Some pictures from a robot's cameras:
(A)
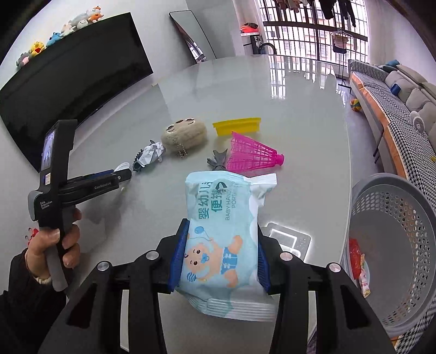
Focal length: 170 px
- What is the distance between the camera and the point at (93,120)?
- about 40.8 in
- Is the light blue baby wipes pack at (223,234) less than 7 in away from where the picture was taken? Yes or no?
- yes
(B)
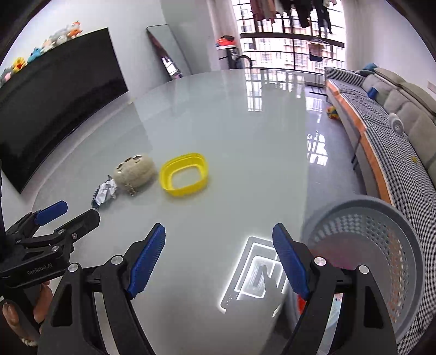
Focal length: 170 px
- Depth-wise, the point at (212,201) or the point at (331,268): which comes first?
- the point at (331,268)
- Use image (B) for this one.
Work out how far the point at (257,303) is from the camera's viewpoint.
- about 4.9 in
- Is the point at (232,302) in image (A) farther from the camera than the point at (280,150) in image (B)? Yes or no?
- no
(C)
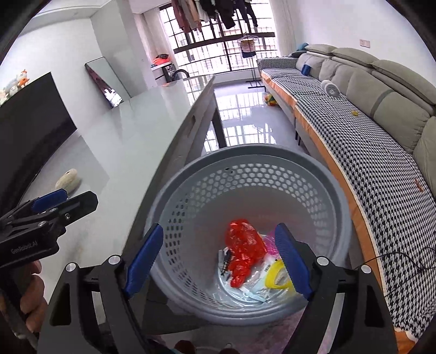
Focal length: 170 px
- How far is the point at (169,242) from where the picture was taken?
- about 9.1 in
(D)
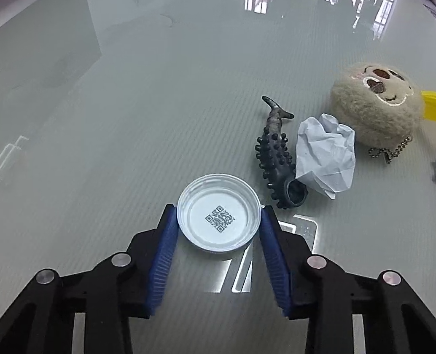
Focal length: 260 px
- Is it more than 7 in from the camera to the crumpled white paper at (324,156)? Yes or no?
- no
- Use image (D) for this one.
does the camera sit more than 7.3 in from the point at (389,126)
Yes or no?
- no
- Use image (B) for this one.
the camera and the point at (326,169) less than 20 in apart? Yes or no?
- no
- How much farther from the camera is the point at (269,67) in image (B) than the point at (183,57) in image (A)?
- 49.1 in
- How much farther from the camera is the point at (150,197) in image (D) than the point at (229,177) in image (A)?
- 0.9 in
